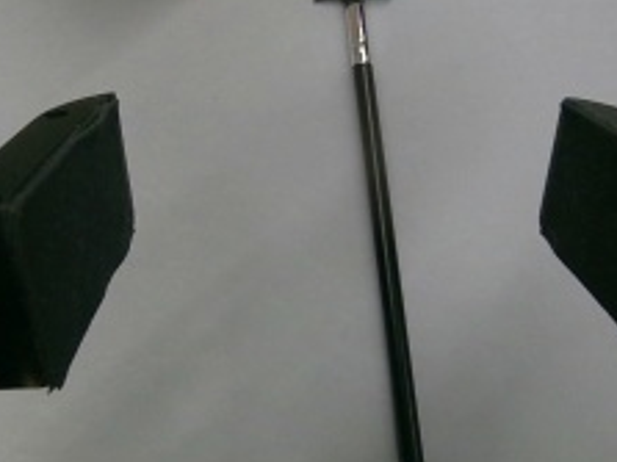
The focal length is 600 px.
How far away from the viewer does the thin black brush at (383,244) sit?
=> 170 mm
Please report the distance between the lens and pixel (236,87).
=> 179 mm
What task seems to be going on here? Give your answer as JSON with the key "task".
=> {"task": "positioning the open gripper around a thin black rod, perhaps to pick it up"}
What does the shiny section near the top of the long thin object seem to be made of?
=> It seems to be made of metal.
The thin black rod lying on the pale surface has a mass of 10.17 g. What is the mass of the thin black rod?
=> 10.17 g
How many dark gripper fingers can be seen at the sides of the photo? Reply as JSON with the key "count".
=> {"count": 2}
